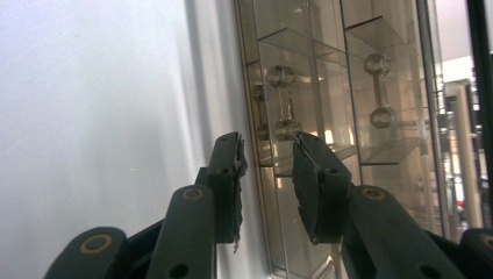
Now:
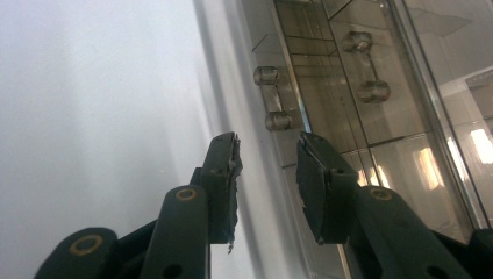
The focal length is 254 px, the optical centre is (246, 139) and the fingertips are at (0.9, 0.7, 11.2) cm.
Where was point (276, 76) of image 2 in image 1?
[293, 79]
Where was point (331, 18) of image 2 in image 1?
[349, 28]
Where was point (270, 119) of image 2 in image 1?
[283, 127]
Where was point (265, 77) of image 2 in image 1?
[283, 79]
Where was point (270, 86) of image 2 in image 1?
[284, 90]
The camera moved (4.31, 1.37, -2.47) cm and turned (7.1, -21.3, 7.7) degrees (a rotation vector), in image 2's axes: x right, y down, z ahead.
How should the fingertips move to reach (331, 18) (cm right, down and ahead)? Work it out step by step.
Same point in image 1: (349, 28)
Lens distortion: small
With the camera's turn undone = (349, 28) rotated by (-7.1, 21.3, -7.7) degrees = (455, 20)
Parallax in x = 455 - 331 = 124 px
Pixels from centre = 455 - 246 = 209 px
Depth = (focal length × move right - pixels from centre × move ahead) / parallax = (254 × 4.31 - 209 × (-2.47)) / 124 = (1094.74 - (-516.23)) / 124 = 1610.97 / 124 = 13.0 cm
Right of the camera = (x - centre x) × depth / focal length = (331 - 246) × 13.0 / 254 = 4.4 cm
Down from the camera = (y - centre y) × depth / focal length = (18 - 139) × 13.0 / 254 = -6.2 cm
From the fingertips = (right, down, depth) - fingertips = (4.4, -6.2, 13.0) - (0.9, 0.7, 11.2) = (3.5, -6.9, 1.8) cm
Between the fingers? no
